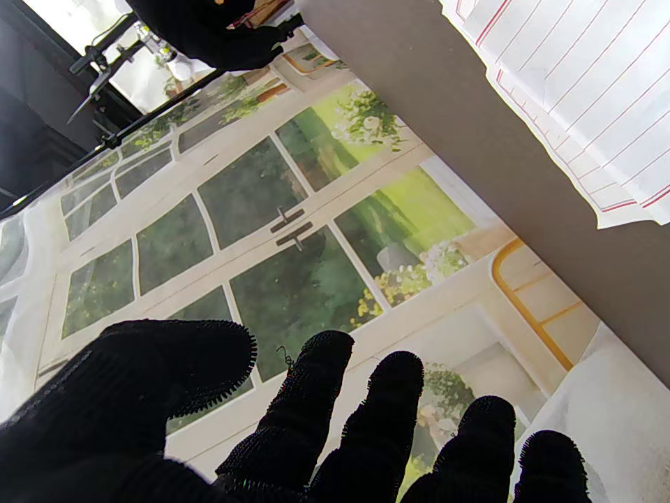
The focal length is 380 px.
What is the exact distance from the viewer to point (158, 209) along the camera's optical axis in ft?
2.76

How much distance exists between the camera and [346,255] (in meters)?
0.60

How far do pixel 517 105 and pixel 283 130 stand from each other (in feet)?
1.88

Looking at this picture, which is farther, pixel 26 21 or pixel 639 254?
pixel 26 21

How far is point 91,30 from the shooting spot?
3012 millimetres

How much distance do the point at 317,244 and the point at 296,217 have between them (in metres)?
0.08

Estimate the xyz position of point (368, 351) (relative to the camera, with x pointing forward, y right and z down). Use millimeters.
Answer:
(510, 45, 134)

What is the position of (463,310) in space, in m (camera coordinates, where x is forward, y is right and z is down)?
(0.508, 0.171, 0.079)

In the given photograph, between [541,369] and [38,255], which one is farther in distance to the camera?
[38,255]

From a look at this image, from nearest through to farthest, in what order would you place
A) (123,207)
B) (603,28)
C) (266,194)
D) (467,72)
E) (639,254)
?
(603,28) < (639,254) < (467,72) < (266,194) < (123,207)

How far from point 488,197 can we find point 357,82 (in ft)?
1.42

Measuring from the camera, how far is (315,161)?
0.75 metres

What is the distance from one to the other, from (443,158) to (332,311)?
1.033 feet

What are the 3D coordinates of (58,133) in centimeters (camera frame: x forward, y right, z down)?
(386.7, -280.3, -118.6)

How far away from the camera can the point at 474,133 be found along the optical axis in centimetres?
48.0

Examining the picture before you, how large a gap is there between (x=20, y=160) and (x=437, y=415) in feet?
13.95

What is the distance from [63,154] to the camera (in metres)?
3.76

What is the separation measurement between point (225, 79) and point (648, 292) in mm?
1051

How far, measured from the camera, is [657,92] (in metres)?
0.20

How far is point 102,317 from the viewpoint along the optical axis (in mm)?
713

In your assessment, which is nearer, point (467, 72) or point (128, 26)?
point (467, 72)

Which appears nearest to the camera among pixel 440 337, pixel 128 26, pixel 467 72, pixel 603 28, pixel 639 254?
pixel 603 28

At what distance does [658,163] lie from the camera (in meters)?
0.22
